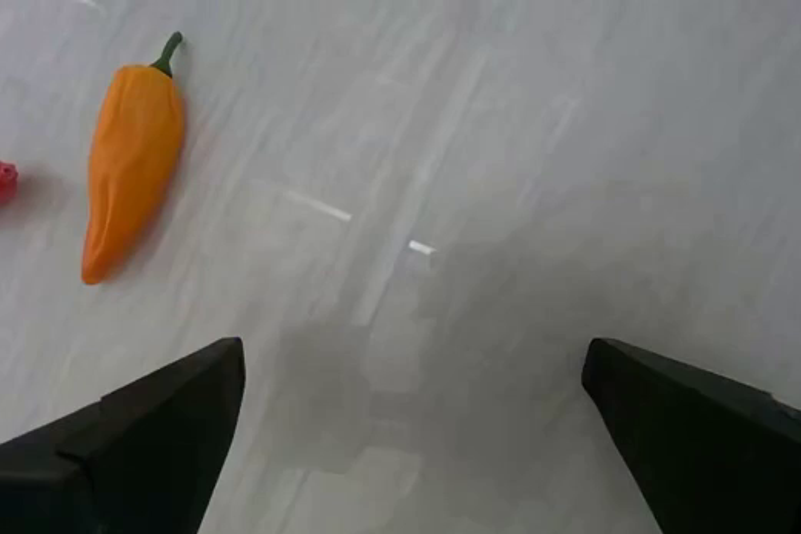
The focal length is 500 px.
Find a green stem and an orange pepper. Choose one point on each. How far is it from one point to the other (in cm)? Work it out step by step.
Green stem: pixel (162, 63), depth ≈ 12.7 cm
Orange pepper: pixel (139, 137), depth ≈ 12.1 cm
Offset in the image plane ≈ 2.1 cm
Depth offset = 12.7 - 12.1 = 0.6 cm
Distance = sqrt(offset in the image plane^2 + depth offset^2) = sqrt(2.1^2 + 0.6^2) = 2.2 cm
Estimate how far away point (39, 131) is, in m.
0.138
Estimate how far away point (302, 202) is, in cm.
12.3
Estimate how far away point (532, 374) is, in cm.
11.2
